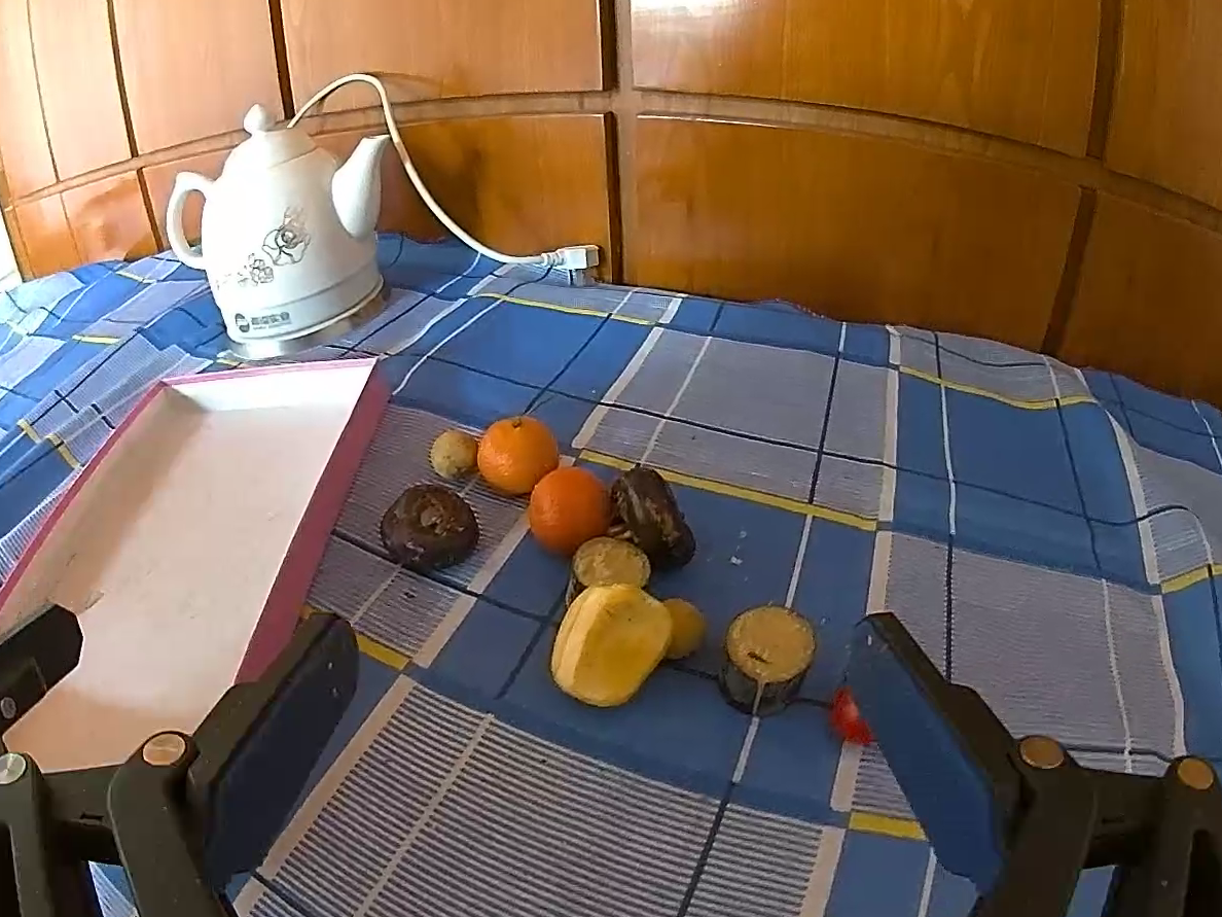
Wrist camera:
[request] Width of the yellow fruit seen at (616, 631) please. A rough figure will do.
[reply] 4 cm
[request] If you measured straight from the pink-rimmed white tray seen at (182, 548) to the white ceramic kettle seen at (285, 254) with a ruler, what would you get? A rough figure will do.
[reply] 24 cm
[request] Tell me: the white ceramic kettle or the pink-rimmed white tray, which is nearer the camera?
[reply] The pink-rimmed white tray
